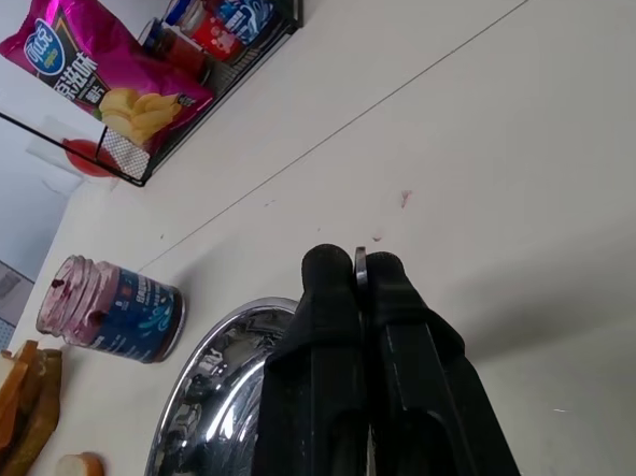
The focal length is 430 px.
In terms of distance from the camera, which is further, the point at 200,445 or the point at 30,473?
the point at 30,473

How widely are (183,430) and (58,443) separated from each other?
0.826ft

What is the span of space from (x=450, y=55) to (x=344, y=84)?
8.2 centimetres

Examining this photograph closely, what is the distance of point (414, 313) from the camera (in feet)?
0.24

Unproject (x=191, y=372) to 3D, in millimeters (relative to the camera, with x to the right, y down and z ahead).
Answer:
(-69, 73, 225)

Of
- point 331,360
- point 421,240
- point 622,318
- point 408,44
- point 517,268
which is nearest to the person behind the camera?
point 331,360

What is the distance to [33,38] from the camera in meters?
0.41

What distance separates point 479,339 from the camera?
0.14 meters

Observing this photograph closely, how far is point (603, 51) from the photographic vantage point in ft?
0.50

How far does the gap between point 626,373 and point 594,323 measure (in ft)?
0.05

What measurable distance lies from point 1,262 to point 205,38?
0.92 m

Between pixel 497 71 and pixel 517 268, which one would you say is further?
pixel 497 71

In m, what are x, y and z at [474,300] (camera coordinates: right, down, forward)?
(0.054, 0.022, 0.146)

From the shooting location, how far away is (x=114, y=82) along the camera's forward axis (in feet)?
1.41

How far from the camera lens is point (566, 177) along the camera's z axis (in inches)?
5.55

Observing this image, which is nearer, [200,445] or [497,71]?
[497,71]

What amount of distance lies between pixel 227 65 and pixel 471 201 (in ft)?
1.29

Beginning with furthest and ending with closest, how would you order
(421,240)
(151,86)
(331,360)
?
(151,86), (421,240), (331,360)

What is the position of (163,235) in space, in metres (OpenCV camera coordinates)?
(-0.151, -0.002, 0.408)

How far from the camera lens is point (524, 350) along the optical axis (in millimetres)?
127

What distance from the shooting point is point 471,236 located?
0.16 metres

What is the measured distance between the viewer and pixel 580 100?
0.15 metres

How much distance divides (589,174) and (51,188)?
106.6 cm
